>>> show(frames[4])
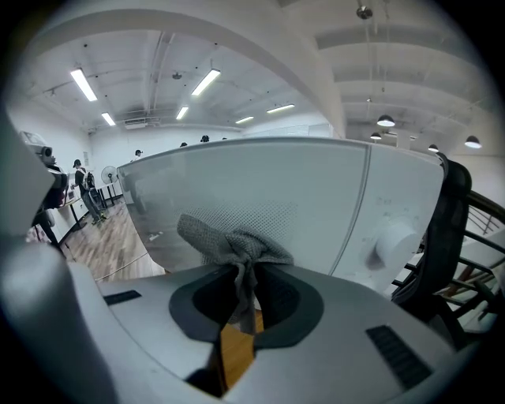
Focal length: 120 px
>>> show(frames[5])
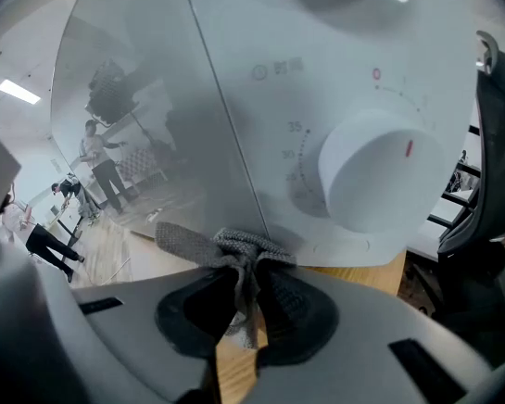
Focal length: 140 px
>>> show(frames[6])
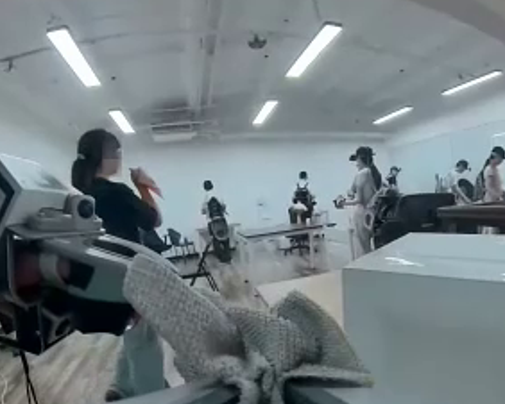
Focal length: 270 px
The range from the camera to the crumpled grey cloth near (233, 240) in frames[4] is 0.101 m.
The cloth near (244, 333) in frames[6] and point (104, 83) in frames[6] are 5.103 m apart.
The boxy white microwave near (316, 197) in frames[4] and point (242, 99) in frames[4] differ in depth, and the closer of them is the boxy white microwave near (316, 197) in frames[4].
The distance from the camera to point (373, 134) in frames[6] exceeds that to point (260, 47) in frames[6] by 2.934 m.
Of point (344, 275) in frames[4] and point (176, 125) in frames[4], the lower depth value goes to point (344, 275) in frames[4].
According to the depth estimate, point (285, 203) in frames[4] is 0.080 m from the camera.
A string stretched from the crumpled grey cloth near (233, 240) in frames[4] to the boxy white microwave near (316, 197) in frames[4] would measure 0.075 m.
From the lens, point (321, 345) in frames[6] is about 0.096 m away.
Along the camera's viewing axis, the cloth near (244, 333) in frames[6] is 0.099 m out.
